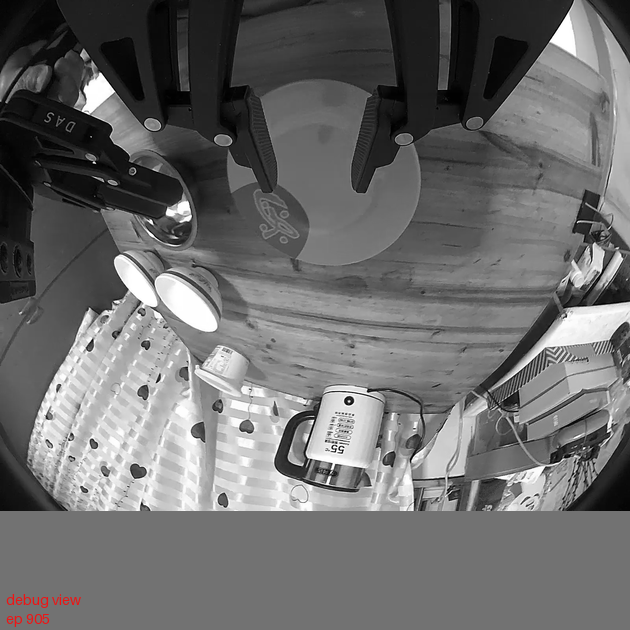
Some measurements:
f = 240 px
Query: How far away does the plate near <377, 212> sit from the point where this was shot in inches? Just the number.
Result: 7.1
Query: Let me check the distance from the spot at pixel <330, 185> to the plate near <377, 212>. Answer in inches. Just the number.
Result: 1.7
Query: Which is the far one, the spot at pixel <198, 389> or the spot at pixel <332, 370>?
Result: spot at pixel <198, 389>
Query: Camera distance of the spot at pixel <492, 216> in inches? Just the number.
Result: 6.9
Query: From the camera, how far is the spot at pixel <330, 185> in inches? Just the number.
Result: 7.4
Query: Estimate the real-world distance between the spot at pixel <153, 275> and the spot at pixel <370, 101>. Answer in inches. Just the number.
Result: 14.9
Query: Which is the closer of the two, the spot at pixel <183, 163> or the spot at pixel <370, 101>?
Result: spot at pixel <370, 101>
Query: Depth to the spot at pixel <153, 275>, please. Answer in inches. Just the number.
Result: 12.4
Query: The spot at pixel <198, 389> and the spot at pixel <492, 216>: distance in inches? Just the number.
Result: 31.4
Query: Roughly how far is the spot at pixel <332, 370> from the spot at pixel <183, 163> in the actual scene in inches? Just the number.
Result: 16.4
